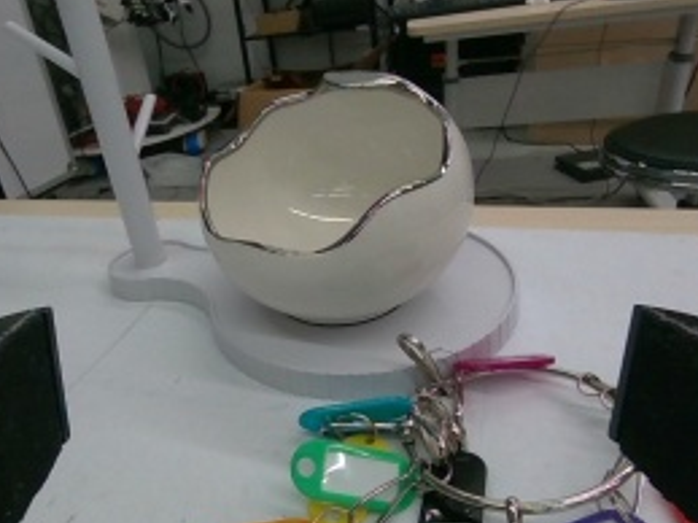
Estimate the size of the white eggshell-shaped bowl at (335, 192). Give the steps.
True size ≈ 12.4 cm
Edges: (243, 287), (445, 113)
Apparent size = √((445 − 243)² + (287 − 113)²) = 267 px
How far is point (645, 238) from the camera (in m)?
0.356
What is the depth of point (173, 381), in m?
0.299
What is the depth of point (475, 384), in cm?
26.6
